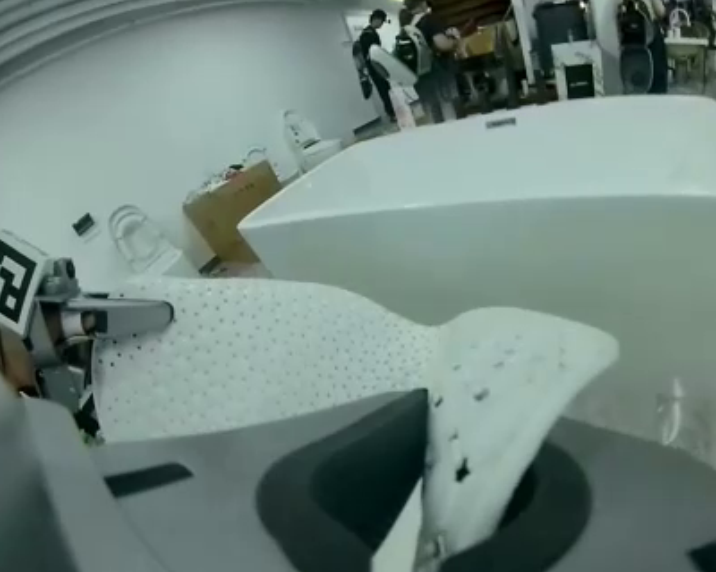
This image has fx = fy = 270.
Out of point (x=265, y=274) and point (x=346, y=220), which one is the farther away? Point (x=265, y=274)
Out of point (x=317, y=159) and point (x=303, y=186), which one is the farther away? Point (x=317, y=159)
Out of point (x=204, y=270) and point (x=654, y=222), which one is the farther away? Point (x=204, y=270)
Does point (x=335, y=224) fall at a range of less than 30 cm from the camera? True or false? False
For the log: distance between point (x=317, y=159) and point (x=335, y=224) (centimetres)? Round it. 297 cm
